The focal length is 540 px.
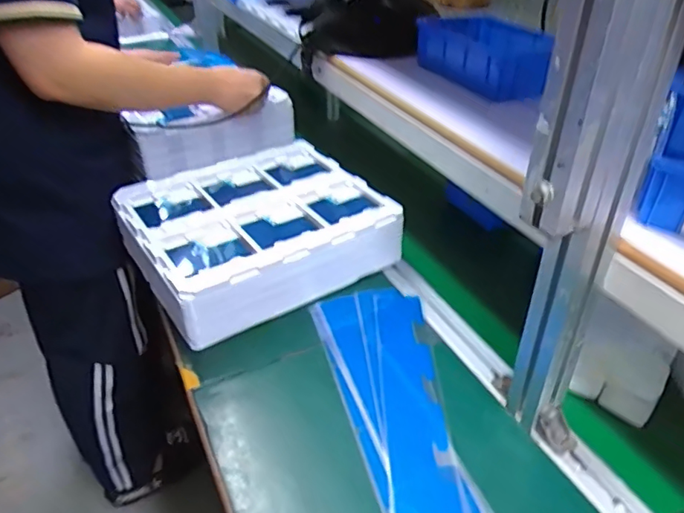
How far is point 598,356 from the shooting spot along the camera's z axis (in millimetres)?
586

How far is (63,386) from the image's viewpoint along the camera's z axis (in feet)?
3.762

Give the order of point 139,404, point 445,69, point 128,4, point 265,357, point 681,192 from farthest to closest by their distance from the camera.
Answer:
1. point 128,4
2. point 139,404
3. point 445,69
4. point 265,357
5. point 681,192

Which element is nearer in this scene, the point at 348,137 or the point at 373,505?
the point at 373,505

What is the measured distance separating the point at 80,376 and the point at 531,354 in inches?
37.18

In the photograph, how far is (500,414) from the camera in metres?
0.571

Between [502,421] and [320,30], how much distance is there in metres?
0.636

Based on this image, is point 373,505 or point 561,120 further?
point 373,505

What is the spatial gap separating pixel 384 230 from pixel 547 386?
30.7 cm

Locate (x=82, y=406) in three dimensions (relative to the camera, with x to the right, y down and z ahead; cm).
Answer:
(-54.1, 31.3, 115.3)

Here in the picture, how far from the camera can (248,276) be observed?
2.118ft

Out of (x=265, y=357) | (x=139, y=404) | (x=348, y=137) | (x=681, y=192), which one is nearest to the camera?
(x=681, y=192)

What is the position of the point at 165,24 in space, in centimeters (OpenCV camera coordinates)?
(-64.3, -84.6, 200.1)

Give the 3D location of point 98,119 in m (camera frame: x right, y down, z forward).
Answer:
(-0.376, -0.212, 0.852)

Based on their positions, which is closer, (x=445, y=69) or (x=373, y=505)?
(x=373, y=505)

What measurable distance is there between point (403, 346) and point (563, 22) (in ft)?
1.346

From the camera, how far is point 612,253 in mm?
444

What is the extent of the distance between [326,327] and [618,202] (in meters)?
0.391

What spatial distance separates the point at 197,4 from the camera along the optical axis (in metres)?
1.354

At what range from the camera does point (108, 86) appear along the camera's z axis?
2.623ft

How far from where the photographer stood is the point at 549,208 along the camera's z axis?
0.395 meters

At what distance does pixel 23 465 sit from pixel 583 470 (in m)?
1.318

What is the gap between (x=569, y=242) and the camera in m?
0.439
